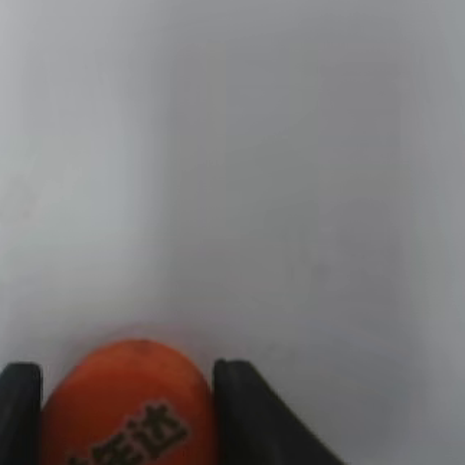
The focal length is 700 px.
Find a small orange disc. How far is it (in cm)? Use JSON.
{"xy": [128, 429], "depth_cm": 10.5}
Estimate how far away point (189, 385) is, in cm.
10.7
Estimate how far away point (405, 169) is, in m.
0.12
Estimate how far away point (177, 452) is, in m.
0.10
